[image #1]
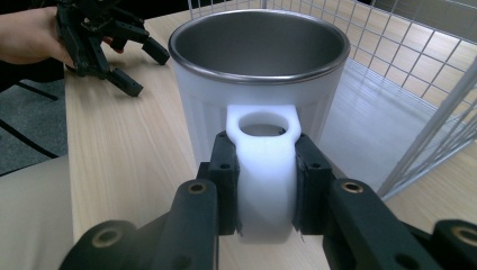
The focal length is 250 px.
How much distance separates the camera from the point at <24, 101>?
Roughly 142.9 cm
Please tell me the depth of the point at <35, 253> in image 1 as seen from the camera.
Roughly 28.6 cm
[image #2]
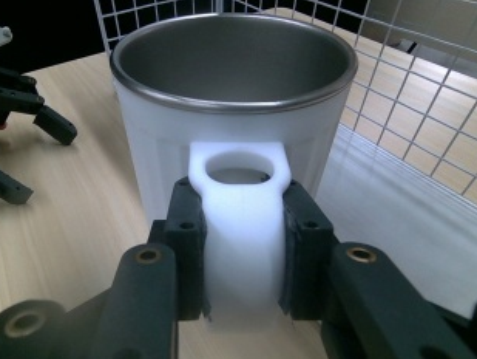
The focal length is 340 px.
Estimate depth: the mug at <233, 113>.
Roughly 9.4 cm
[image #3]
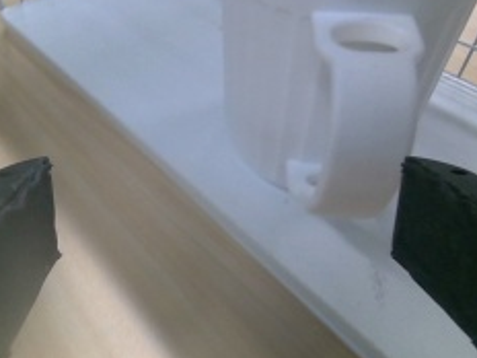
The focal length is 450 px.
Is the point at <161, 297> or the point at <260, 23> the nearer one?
The point at <260, 23>
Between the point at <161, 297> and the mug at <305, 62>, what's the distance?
Roughly 10.7 cm
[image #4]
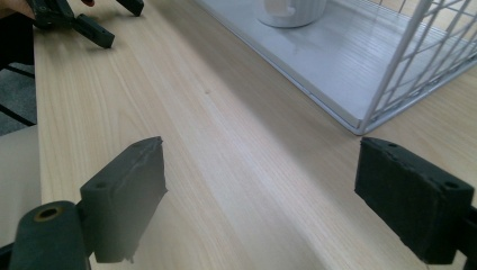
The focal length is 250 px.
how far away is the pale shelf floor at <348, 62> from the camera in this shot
Roughly 22.1 cm
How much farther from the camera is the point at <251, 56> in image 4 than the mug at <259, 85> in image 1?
17.1 cm
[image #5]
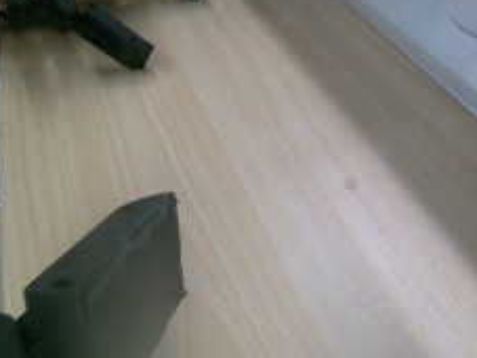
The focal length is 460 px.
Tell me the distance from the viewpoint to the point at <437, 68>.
Roughly 21.9 cm
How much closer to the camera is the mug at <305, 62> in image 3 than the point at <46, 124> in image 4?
8.4 cm
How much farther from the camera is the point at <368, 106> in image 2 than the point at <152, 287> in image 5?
29.0 cm
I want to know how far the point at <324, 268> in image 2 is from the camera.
Roughly 7.8 cm
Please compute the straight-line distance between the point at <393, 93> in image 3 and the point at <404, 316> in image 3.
Roughly 8.7 cm
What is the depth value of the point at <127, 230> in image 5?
Roughly 8.6 cm
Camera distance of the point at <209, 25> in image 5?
Roughly 31.4 cm
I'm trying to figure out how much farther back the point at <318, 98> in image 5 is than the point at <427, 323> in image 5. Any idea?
Roughly 9.2 cm
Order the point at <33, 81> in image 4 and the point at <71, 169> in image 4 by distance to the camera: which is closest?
The point at <71, 169> in image 4
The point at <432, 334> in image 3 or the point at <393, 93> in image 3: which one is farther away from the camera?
The point at <432, 334> in image 3
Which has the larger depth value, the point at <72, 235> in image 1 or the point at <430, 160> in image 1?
The point at <72, 235> in image 1
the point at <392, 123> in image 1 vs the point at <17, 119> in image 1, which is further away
The point at <17, 119> in image 1
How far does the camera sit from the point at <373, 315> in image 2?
Roughly 5.5 cm
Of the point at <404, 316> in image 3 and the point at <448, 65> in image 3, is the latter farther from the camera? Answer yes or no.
Yes
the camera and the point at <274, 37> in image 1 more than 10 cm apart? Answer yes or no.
Yes
